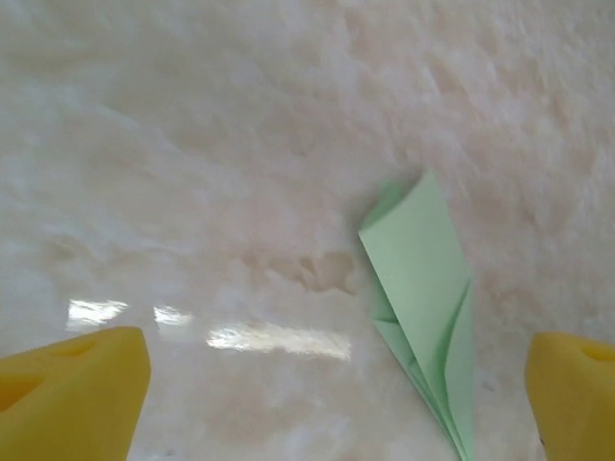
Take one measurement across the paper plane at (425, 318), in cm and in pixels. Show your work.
True span ≈ 17.3 cm
Edges: (403, 185), (445, 432)
Span in pixels = √((445 - 403)² + (432 - 185)²) = 251 px
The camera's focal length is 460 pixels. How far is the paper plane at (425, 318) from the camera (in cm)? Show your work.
Distance = focal length · true span / span in pixels = 460 · 17.3 / 251 = 31.7 cm
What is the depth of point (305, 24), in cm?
31.7
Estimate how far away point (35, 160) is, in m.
0.216
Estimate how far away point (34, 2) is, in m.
0.229
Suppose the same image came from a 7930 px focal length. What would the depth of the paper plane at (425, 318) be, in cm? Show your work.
Distance = focal length · true span / span in pixels = 7930 · 17.3 / 251 = 546.6 cm
